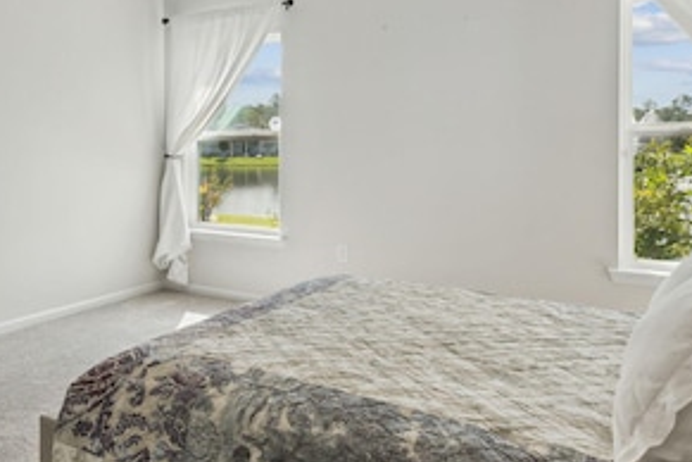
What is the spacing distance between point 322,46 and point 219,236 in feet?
5.34

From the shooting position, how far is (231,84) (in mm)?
4925

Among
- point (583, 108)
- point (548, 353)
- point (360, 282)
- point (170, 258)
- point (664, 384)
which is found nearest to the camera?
point (664, 384)

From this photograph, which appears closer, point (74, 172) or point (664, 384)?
point (664, 384)

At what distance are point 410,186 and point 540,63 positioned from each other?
3.40ft

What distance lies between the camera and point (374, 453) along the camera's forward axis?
58.8 inches

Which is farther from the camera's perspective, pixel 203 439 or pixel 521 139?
pixel 521 139

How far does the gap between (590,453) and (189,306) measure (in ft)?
12.3

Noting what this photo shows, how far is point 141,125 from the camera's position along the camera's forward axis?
16.5ft

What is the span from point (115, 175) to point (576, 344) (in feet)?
11.8

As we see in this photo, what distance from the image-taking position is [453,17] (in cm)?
427

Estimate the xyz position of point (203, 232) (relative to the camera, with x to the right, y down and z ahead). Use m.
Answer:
(-1.15, 0.01, 5.22)

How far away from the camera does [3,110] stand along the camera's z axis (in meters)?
3.86

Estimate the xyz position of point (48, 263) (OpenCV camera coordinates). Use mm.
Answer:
(-2027, 227, 4304)

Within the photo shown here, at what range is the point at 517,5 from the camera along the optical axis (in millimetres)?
4115

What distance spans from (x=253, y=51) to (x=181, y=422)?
3639 mm

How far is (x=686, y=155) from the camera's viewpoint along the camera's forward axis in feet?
13.1

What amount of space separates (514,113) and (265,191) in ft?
6.10

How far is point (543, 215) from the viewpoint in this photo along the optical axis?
4.20 meters

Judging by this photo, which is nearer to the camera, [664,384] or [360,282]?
[664,384]

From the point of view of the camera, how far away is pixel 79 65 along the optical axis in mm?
4400

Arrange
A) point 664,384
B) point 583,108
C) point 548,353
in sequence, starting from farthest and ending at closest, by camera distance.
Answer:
point 583,108, point 548,353, point 664,384

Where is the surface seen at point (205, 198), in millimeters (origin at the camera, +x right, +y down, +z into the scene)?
(-1157, -262, 5353)
